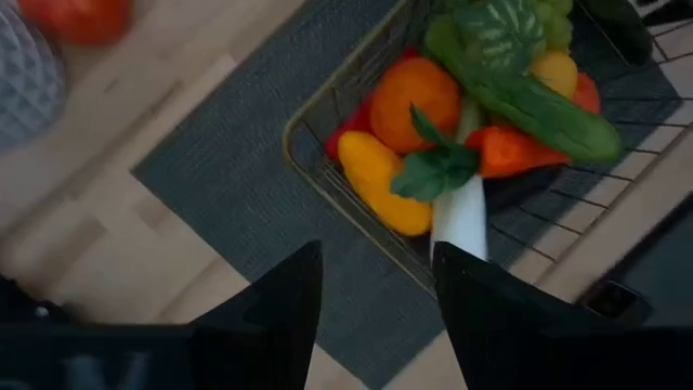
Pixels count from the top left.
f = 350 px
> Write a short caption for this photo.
Wire basket of colorful produce
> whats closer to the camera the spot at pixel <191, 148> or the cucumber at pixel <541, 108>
The cucumber at pixel <541, 108>
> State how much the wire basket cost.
The photo doesn't show what the basket cost, so I can't tell.
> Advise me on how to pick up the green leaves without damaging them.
Grip them lightly near the stem and lift slowly so the leaves don't tear or bend.
